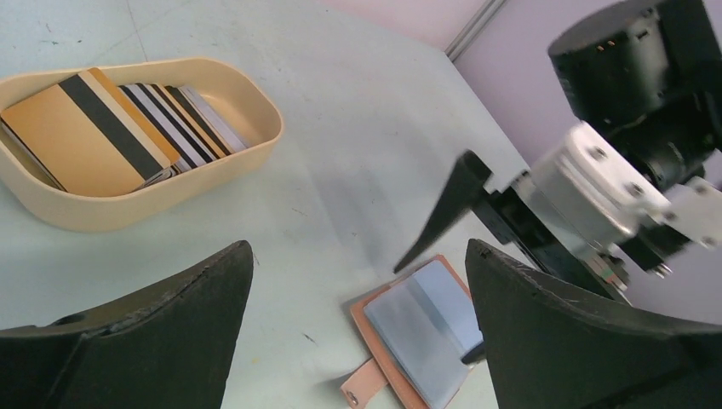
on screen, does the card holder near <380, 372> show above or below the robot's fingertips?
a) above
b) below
b)
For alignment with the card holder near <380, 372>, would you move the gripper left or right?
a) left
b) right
b)
